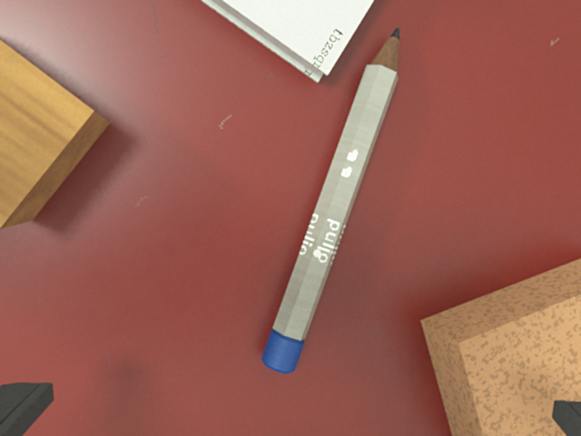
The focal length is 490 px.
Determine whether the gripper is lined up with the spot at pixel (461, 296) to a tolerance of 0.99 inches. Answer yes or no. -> No
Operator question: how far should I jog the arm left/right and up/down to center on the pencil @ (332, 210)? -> Right: 0.3 inches, up: 1.2 inches
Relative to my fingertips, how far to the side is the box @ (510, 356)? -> Right: 2.4 inches
